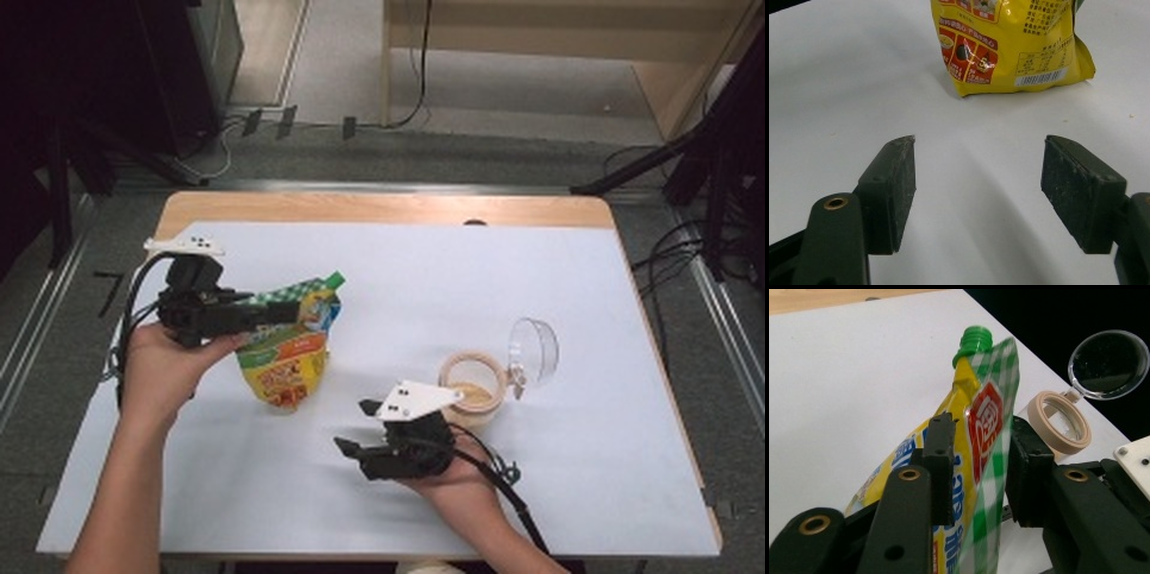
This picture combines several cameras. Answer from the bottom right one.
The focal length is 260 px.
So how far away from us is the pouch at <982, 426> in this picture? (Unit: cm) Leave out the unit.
10.0
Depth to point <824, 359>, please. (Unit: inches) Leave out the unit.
11.8
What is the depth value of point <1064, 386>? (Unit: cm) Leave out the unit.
54.5
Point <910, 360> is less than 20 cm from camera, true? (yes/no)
no
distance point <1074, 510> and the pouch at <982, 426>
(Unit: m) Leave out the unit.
0.047
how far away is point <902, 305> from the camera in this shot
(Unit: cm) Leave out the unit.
44.0
